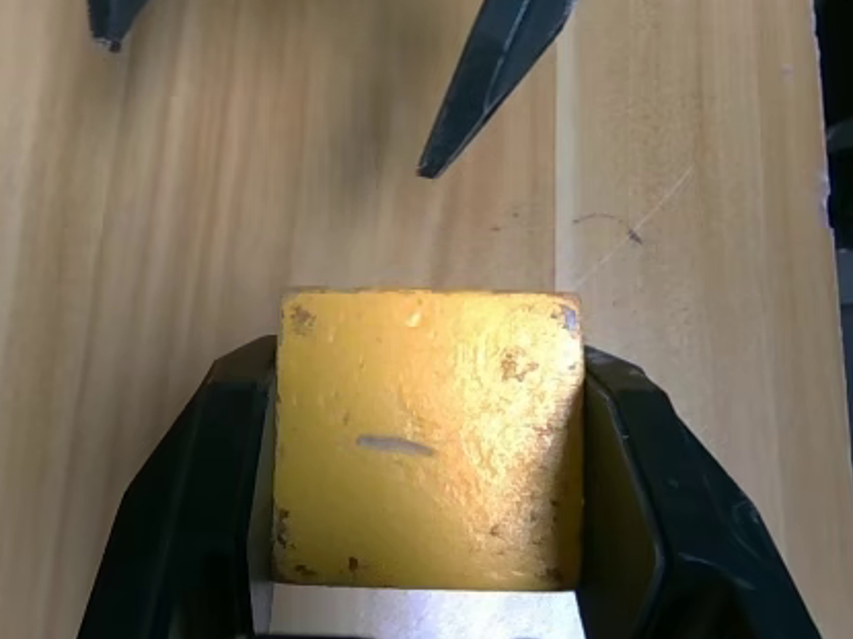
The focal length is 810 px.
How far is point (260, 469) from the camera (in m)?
0.093
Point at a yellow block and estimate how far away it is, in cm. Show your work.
Location: (428, 418)
Edge pixels: (426, 586), (430, 292)
Size in the image = √((430 - 426)² + (586 - 292)²) = 294 px
Actual size ≈ 3.9 cm
Distance = focal length · actual size / size in the image = 810 · 3.9 / 294 = 10.7 cm
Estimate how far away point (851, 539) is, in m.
0.231
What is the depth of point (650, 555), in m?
0.080
